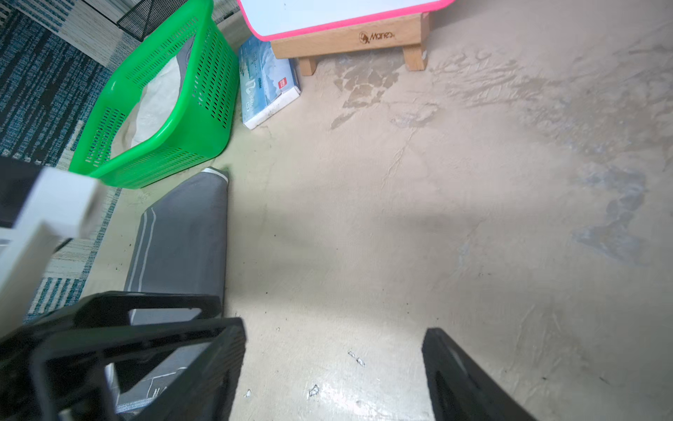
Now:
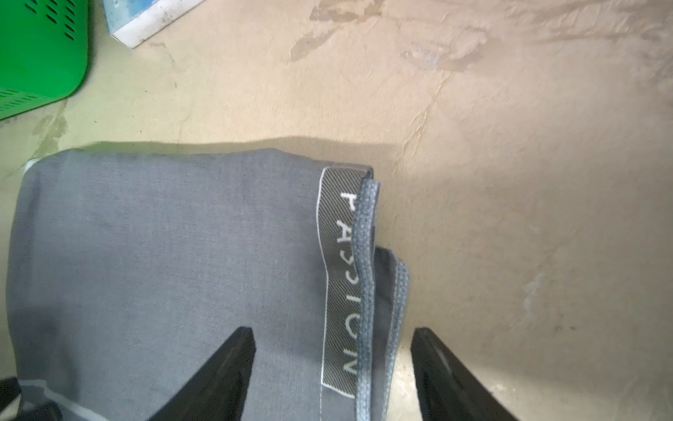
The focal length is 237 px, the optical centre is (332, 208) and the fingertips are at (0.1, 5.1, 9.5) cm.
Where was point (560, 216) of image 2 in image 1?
[480, 204]
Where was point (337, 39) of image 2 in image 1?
[356, 116]
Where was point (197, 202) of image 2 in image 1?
[275, 203]
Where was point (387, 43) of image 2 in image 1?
[382, 116]
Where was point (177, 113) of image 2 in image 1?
[269, 160]
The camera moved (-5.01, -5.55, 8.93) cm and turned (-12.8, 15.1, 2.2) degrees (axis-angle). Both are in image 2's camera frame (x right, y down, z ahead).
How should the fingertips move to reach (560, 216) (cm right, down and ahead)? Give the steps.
In image 1: (480, 204)
Lens distortion: small
Corrected for the turn = (480, 204) rotated by (12.8, -15.1, -2.2) degrees = (406, 149)
Disparity in x = 406 - 560 = -154 px
Pixels from centre = 406 - 332 = 74 px
Depth = (focal length · move right - pixels from centre · move ahead) / disparity = (237 · (-5.01) - 74 · 8.93) / (-154) = (-1187.37 - 660.82) / (-154) = -1848.19 / (-154) = 12.0 cm
Right of the camera = (x - centre x) · depth / focal length = (560 - 332) · 12.0 / 237 = 11.5 cm
Down from the camera = (y - centre y) · depth / focal length = (216 - 208) · 12.0 / 237 = 0.4 cm
From the fingertips = (right, down, depth) - fingertips = (11.5, 0.4, 12.0) - (0.1, 5.1, 9.5) = (11.4, -4.7, 2.5) cm
Would the fingertips close on that exact spot? no
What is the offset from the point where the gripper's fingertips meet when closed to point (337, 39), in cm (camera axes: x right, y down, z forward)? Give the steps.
In image 1: (356, 116)
Lens distortion: small
Corrected for the turn = (356, 116) rotated by (12.8, -15.1, -2.2) degrees = (287, 47)
Disparity in x = 287 - 337 = -50 px
Pixels from centre = 287 - 332 = -45 px
Depth = (focal length · move right - pixels from centre · move ahead) / disparity = (237 · (-5.01) - (-45) · 8.93) / (-50) = (-1187.37 - (-401.85)) / (-50) = -785.52 / (-50) = 15.7 cm
Right of the camera ≈ 0.3 cm
Down from the camera ≈ -10.4 cm
From the fingertips = (right, down, depth) - fingertips = (0.3, -10.4, 15.7) - (0.1, 5.1, 9.5) = (0.2, -15.5, 6.2) cm
Would the fingertips close on that exact spot? no
